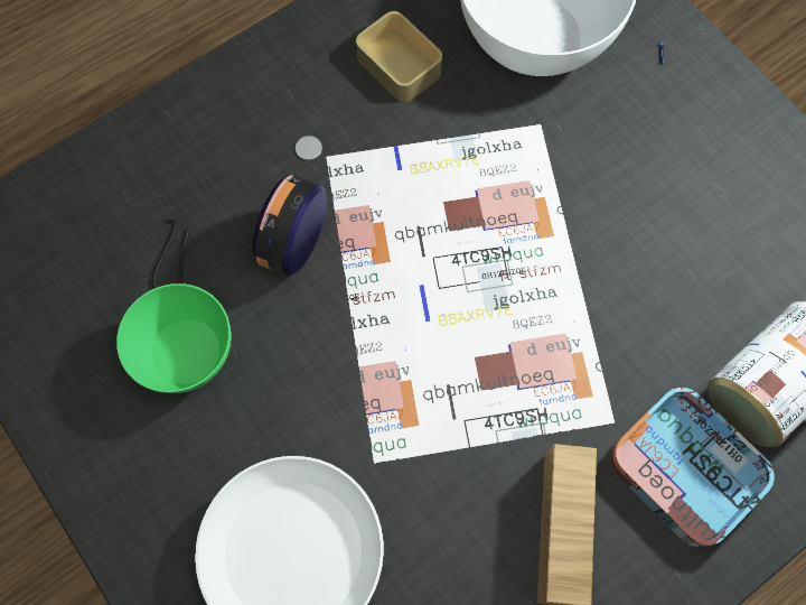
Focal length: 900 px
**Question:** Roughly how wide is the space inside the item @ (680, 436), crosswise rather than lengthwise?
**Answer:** 3.4 in

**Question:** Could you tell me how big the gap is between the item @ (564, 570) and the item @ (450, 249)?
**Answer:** 0.7 in

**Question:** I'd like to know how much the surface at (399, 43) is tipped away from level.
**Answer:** 0°

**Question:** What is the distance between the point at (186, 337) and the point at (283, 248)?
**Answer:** 5.0 in

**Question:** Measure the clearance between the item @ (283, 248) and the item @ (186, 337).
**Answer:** 1.9 in

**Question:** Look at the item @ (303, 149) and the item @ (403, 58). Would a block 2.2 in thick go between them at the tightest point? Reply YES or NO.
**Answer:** YES

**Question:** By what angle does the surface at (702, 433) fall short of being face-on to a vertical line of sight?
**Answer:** 0°

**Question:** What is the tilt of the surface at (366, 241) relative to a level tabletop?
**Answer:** 0°

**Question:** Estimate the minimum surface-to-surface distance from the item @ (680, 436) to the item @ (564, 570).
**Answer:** 0.8 in

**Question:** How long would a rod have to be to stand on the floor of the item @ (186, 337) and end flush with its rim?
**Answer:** 1.7 in

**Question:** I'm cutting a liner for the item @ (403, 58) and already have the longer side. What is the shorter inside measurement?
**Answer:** 2.0 in

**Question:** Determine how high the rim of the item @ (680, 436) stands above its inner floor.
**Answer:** 0.8 in

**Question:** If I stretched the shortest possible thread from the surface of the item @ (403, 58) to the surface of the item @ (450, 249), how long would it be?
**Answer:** 1.8 in

